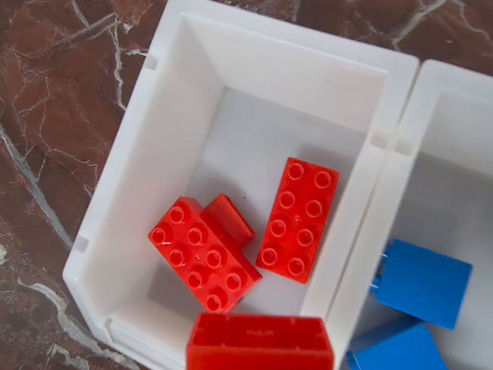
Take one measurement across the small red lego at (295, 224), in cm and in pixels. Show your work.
True size ≈ 6.2 cm
Edges: (281, 274), (314, 164)
Apparent size = sqrt((314 - 281)^2 + (274 - 164)^2) = 115 px
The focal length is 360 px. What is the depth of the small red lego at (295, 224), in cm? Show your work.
Depth = focal length * true size / apparent size = 360 * 6.2 / 115 = 19.4 cm
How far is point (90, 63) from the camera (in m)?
0.28
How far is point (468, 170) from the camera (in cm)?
20.7
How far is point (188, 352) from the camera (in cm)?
7.6
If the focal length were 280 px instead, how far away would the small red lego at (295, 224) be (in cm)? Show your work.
Depth = focal length * true size / apparent size = 280 * 6.2 / 115 = 15.1 cm
